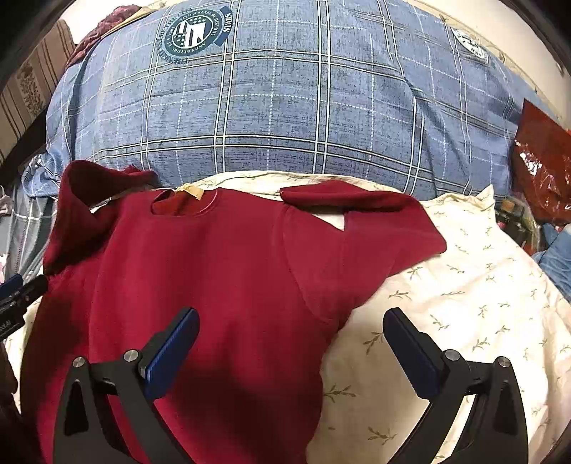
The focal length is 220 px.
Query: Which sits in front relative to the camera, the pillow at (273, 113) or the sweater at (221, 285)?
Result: The sweater.
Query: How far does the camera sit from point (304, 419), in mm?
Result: 101 mm.
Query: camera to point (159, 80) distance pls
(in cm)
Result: 25.6 cm.
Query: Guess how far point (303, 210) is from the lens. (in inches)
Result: 10.8 in.
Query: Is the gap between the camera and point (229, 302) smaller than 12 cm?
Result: No.
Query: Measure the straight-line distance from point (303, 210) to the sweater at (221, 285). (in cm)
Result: 14.8 cm.
